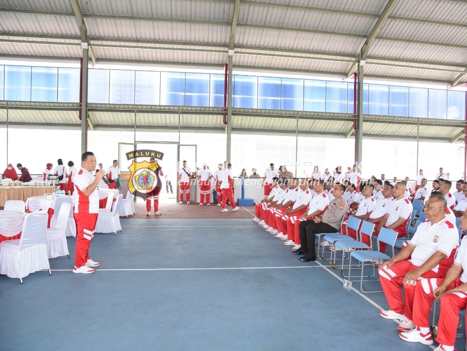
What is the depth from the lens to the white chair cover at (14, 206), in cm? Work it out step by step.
Edges: (4, 204), (25, 207)
True size parallel to the image plane ≈ 34.9 cm
Apparent size = √((25 - 4)² + (207 - 204)²) = 21 px
Focal length ≈ 330 px
Distance = focal length · true size / apparent size = 330 · 34.9 / 21 = 548.4 cm
